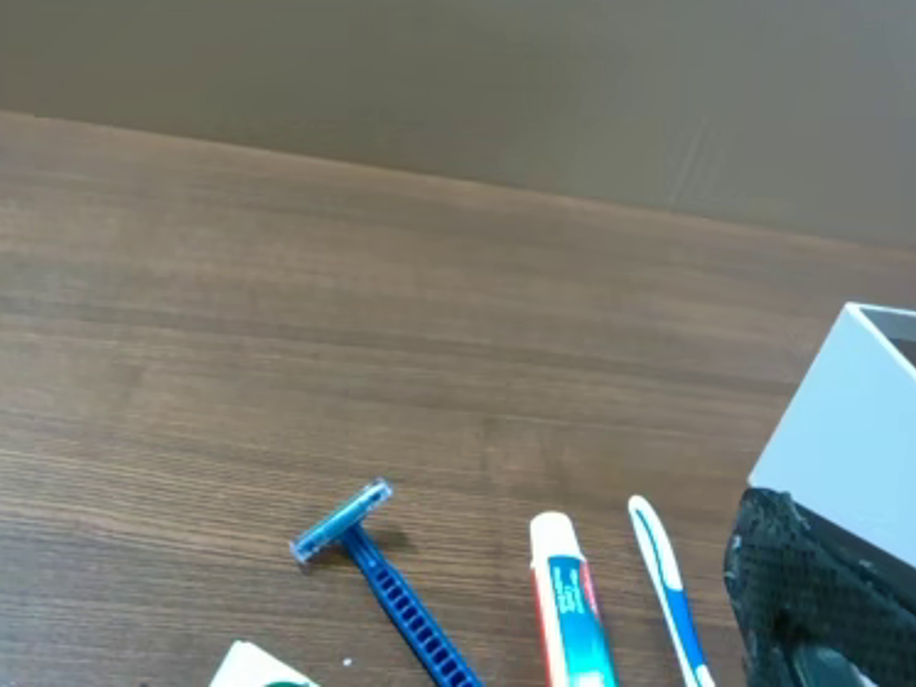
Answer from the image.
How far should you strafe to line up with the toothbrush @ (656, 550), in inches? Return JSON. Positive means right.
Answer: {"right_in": 4.8}
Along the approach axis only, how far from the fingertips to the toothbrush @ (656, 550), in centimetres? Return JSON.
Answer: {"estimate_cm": 15.8}
